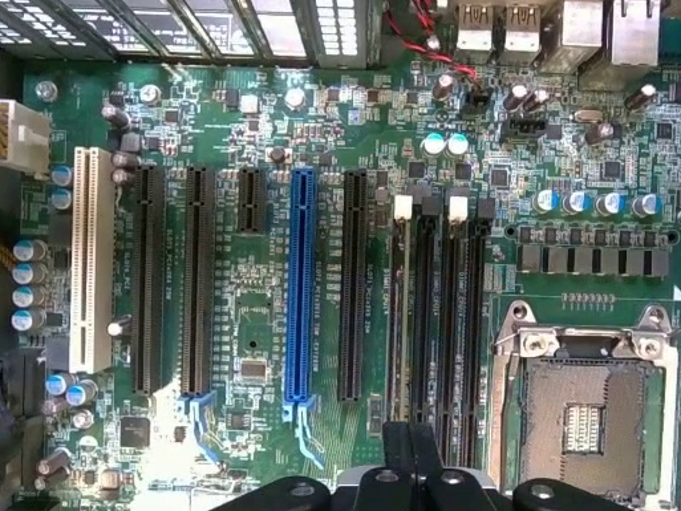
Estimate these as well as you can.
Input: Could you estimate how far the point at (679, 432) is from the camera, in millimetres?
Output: 203 millimetres
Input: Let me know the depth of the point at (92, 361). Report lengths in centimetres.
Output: 20.1 centimetres
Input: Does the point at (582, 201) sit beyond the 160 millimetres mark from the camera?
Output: Yep
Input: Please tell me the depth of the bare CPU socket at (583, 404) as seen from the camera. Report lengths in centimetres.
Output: 20.4 centimetres
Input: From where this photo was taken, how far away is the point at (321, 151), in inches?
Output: 8.4 inches
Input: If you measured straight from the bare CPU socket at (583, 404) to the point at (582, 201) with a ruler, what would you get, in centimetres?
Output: 8.2 centimetres
